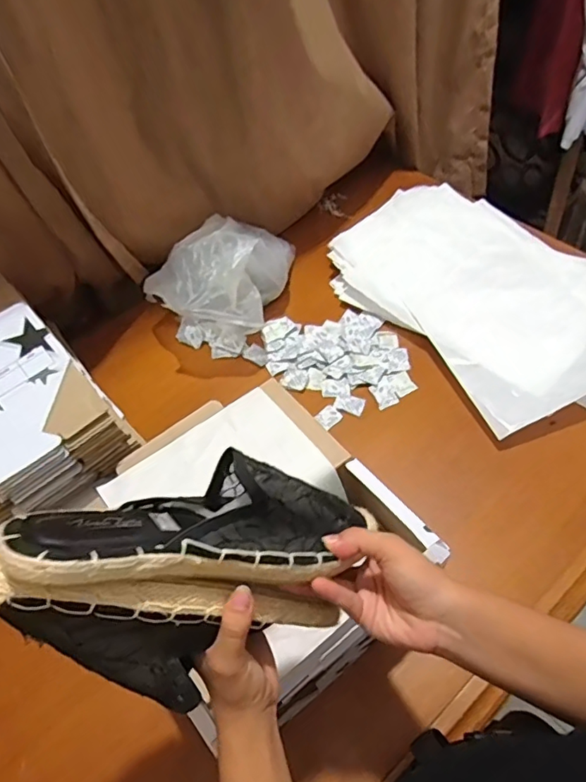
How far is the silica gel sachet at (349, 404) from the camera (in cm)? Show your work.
Endpoints: (334, 400), (364, 409)
Physical span: about 4.3 cm
Span in the image = sqrt((364 - 334)^2 + (409 - 400)^2) = 31 px
Focal length: about 540 px
Distance from the camera = focal length * physical span / span in the image = 540 * 4.3 / 31 = 74.9 cm
